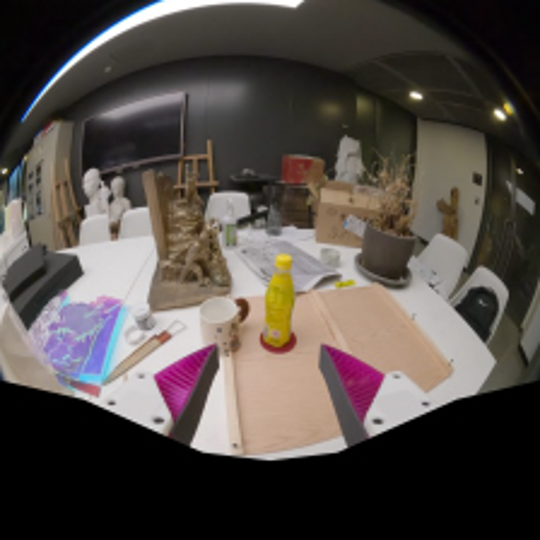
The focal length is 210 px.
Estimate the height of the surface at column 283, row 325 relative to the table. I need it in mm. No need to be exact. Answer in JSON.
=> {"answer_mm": 79}
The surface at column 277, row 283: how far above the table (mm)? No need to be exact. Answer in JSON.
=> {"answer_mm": 183}
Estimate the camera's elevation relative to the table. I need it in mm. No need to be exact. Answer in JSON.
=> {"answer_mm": 406}
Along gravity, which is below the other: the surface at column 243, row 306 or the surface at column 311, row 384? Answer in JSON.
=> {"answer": "surface at column 311, row 384"}
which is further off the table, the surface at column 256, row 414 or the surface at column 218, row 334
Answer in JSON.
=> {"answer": "surface at column 218, row 334"}
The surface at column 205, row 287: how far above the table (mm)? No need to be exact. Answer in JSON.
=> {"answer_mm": 37}
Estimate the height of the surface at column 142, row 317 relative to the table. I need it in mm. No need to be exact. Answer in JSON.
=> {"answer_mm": 50}
